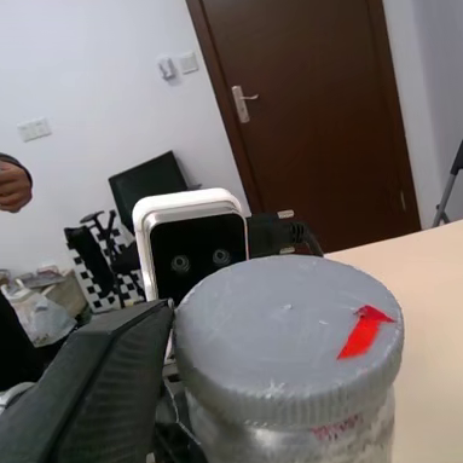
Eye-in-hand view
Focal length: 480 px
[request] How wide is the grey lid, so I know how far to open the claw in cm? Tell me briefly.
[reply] About 4.4 centimetres.
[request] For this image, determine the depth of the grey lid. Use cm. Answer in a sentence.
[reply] Its depth is about 9.3 centimetres.
